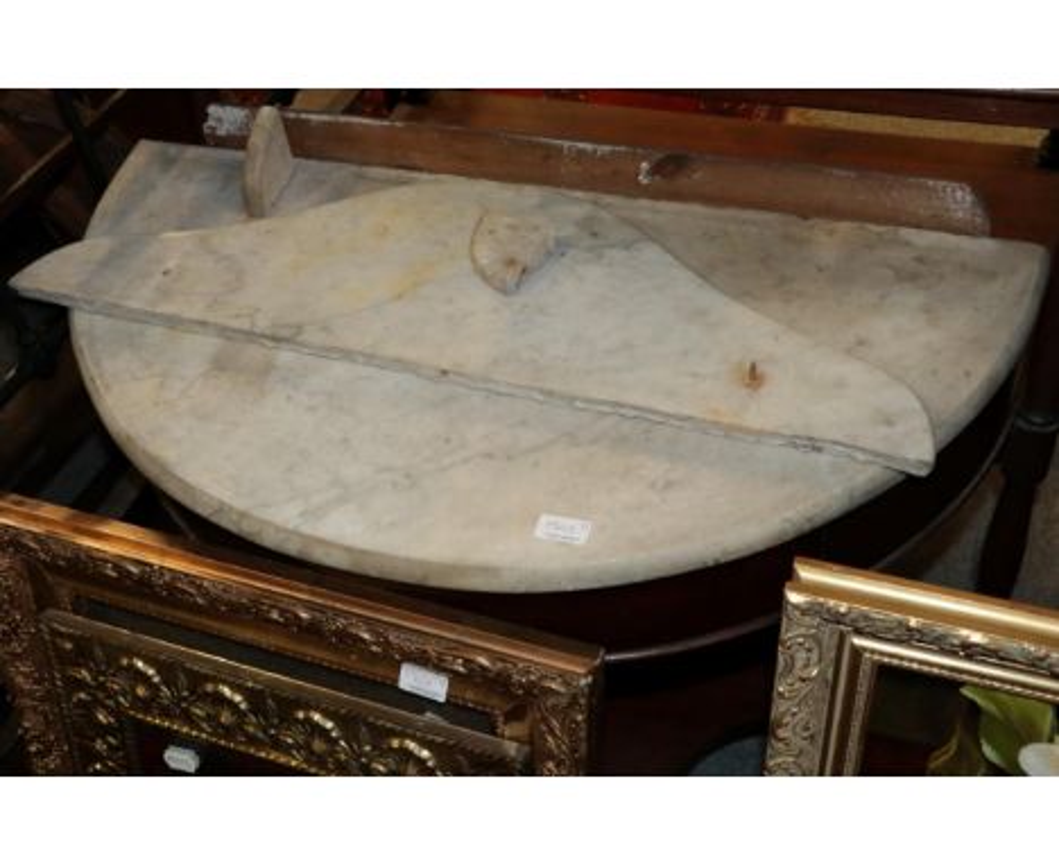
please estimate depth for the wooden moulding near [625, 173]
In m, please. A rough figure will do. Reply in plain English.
The range from the camera to the wooden moulding near [625, 173] is 2.44 m.
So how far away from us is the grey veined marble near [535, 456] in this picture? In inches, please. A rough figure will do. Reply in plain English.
Along the camera's viewing axis, the grey veined marble near [535, 456] is 85 in out.
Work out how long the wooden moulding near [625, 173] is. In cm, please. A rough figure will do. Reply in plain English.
Measured along its longest side, the wooden moulding near [625, 173] is about 83 cm.
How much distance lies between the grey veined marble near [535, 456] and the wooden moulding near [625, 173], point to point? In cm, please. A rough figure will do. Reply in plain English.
The grey veined marble near [535, 456] and the wooden moulding near [625, 173] are 41 cm apart.
